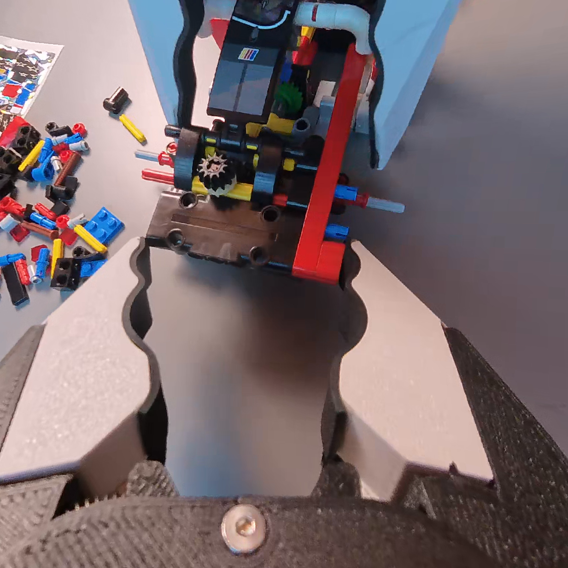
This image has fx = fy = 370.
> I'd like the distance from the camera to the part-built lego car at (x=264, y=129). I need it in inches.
Looks like 5.5 in.
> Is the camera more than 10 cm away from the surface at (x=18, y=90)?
yes
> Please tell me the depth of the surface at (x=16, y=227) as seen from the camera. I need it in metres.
0.195 m from the camera.
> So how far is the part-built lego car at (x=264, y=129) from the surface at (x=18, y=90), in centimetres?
Around 20.7 cm, point to point.
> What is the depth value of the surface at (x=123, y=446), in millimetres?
Its depth is about 64 mm.
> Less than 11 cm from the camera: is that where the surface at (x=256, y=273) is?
no
